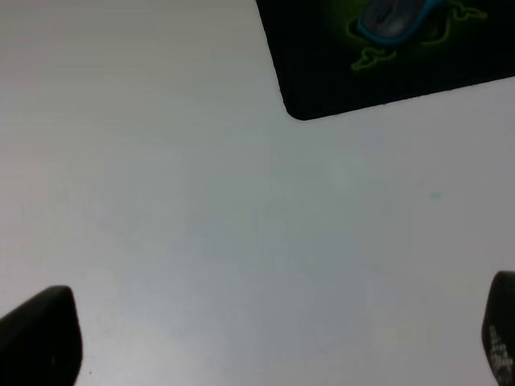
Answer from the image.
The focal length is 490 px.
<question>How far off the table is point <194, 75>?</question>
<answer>about 0.0 cm</answer>
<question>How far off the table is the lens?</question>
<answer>about 35.1 cm</answer>
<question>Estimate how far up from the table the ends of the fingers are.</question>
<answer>about 23.0 cm</answer>
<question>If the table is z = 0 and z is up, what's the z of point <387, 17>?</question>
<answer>about 2.2 cm</answer>
